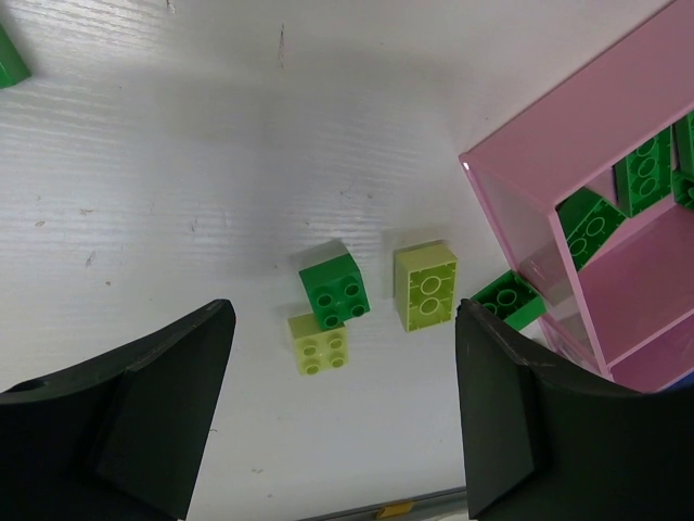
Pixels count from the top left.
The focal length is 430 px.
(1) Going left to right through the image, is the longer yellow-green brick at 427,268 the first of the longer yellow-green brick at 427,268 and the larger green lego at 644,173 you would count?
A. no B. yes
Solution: B
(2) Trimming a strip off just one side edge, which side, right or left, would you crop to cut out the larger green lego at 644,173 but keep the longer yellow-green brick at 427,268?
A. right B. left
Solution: A
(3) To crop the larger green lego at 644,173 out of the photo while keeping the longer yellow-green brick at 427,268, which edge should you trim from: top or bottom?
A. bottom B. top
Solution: B
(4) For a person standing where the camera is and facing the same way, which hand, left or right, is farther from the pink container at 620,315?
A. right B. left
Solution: B
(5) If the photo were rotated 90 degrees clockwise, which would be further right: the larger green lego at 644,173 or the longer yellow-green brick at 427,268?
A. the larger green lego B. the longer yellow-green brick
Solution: A
